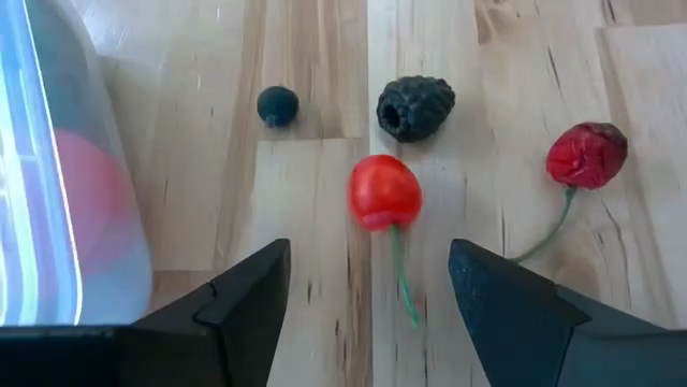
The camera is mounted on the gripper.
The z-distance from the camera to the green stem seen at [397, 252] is 4.8 inches.
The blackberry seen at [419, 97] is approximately 1.0 inches in width.
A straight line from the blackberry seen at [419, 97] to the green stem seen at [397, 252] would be 2.1 inches long.
